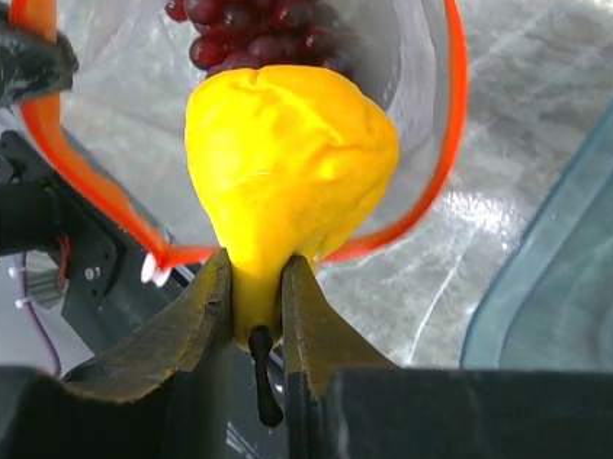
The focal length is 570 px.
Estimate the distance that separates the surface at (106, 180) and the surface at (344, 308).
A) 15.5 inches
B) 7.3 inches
B) 7.3 inches
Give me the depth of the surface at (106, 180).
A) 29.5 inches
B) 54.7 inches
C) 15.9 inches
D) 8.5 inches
D) 8.5 inches
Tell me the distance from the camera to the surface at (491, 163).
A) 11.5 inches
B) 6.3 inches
A) 11.5 inches
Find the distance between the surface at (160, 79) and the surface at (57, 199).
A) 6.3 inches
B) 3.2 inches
A) 6.3 inches
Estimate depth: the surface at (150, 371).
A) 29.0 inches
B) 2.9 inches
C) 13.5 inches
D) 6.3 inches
B) 2.9 inches
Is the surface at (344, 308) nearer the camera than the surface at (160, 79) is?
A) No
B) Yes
B) Yes
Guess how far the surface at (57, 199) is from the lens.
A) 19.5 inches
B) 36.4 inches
A) 19.5 inches
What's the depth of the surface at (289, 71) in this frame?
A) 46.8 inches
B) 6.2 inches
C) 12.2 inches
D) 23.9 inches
B) 6.2 inches
